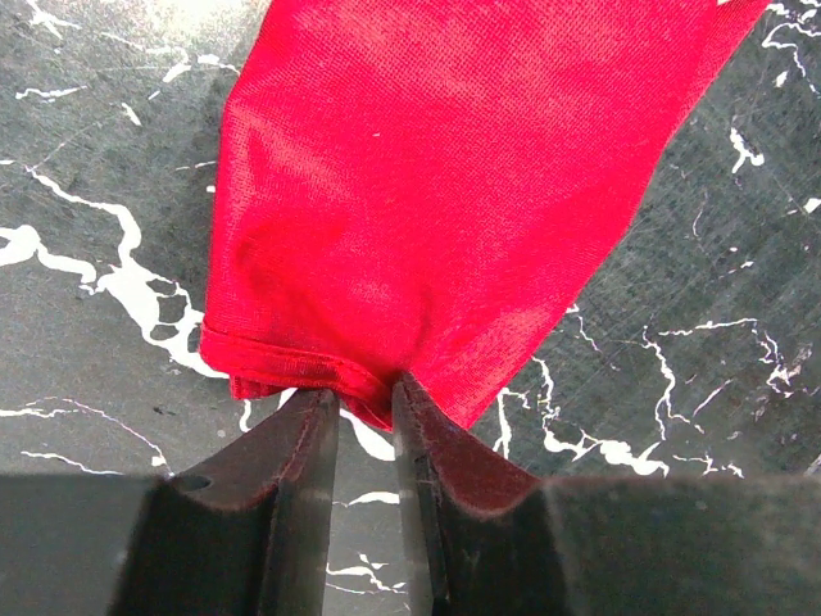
Q: Would a move to the left bring the gripper in line with the red cloth at [448, 127]?
A: no
Q: How far in front of the tool tip does the red cloth at [448, 127] sit along the tool axis, ignoring sideways offset?
A: 0.7 inches
